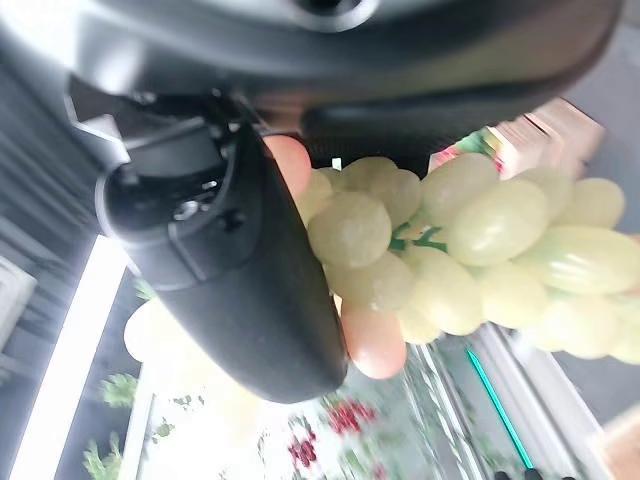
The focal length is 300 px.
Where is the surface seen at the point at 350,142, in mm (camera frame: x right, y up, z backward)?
(8, 26, -74)

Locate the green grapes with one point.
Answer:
(451, 258)

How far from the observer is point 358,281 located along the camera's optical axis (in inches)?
3.36

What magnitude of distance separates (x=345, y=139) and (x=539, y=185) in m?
0.07

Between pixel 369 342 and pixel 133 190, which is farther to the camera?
pixel 369 342

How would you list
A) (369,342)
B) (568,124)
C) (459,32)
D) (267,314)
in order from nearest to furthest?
(459,32)
(267,314)
(369,342)
(568,124)

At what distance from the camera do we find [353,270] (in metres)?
0.08

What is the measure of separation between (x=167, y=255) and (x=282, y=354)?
0.04 metres

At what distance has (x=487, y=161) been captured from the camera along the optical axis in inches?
3.83

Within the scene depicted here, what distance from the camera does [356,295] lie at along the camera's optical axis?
0.285ft

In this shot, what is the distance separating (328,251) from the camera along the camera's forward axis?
79mm

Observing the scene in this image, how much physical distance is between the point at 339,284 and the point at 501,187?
57 mm

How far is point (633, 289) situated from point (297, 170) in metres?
0.10

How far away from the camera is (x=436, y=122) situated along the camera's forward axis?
5.8cm

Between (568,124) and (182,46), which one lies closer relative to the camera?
(182,46)

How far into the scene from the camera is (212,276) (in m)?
0.05

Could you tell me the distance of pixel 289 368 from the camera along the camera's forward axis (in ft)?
0.25

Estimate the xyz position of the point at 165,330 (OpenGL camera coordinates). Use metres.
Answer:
(-0.045, -0.024, -0.089)
